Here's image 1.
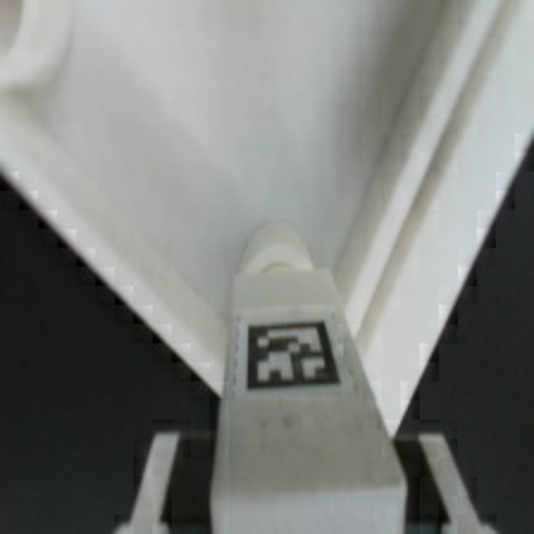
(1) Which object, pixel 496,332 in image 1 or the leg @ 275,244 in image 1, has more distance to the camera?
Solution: pixel 496,332 in image 1
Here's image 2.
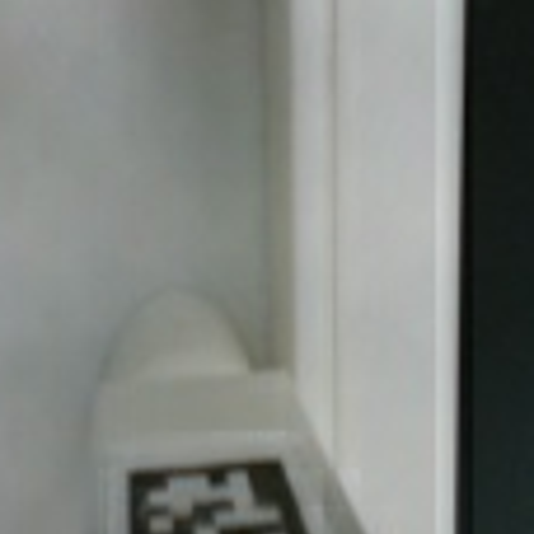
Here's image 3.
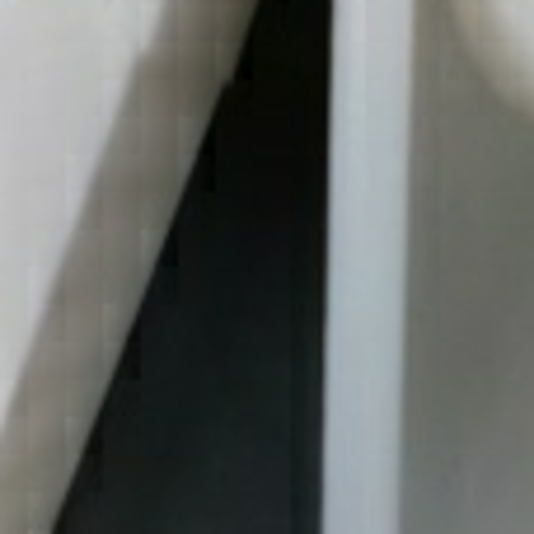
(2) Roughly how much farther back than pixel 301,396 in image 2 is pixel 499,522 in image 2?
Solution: approximately 39 mm
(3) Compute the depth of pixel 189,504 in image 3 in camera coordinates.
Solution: approximately 129 mm
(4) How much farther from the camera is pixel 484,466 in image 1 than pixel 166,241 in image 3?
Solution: 50 mm
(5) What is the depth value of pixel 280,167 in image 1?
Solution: approximately 160 mm
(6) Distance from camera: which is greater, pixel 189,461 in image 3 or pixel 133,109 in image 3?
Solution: pixel 189,461 in image 3
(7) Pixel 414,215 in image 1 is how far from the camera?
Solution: approximately 135 mm
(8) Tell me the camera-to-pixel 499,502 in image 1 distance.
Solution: approximately 181 mm
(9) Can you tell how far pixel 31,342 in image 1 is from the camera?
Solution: approximately 166 mm
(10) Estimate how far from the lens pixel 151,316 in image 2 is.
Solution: approximately 147 mm
